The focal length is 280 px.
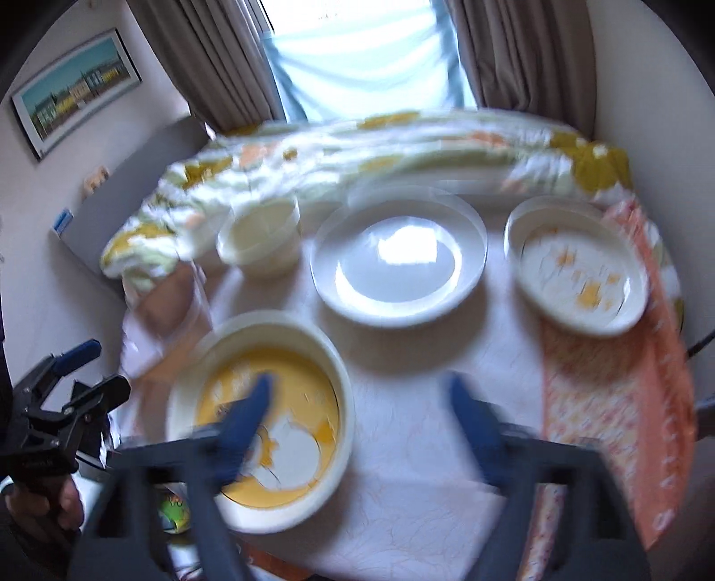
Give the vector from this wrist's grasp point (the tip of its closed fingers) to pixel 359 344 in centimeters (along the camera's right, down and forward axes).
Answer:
(0.0, 0.0, 12.0)

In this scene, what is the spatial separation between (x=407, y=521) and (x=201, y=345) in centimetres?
27.0

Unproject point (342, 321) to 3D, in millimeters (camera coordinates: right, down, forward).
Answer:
(-16, 16, 269)

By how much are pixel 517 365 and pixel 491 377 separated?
26mm

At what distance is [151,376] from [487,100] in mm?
1515

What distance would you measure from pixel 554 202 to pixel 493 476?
0.326 m

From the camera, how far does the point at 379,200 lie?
0.315 meters

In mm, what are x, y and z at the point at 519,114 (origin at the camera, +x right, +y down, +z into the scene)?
(699, -829, 822)

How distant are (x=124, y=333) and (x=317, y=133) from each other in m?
1.056

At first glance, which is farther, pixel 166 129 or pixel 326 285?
pixel 166 129

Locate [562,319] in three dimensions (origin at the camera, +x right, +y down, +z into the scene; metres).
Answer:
(0.181, 0.013, 0.194)

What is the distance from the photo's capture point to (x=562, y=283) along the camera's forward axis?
0.224 m

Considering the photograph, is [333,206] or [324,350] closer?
[324,350]

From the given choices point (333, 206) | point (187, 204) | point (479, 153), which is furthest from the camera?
point (187, 204)

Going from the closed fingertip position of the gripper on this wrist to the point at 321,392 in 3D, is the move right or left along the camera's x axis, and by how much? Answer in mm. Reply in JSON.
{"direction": "left", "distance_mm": 33}

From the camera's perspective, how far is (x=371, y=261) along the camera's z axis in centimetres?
30.3

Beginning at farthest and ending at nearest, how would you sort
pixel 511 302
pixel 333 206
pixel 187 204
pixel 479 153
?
pixel 187 204
pixel 479 153
pixel 333 206
pixel 511 302

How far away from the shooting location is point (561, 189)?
1.643 ft

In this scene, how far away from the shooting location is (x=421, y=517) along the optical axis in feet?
0.502

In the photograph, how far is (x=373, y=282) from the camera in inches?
11.27

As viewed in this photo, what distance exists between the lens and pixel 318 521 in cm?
16.6

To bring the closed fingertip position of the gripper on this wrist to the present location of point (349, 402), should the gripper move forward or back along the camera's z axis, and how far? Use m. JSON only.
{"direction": "forward", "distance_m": 0.058}

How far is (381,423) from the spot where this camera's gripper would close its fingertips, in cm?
9.6

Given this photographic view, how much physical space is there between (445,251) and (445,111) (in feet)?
3.129

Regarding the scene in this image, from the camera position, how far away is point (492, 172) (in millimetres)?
569

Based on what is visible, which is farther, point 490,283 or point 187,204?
point 187,204

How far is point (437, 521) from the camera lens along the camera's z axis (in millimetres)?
148
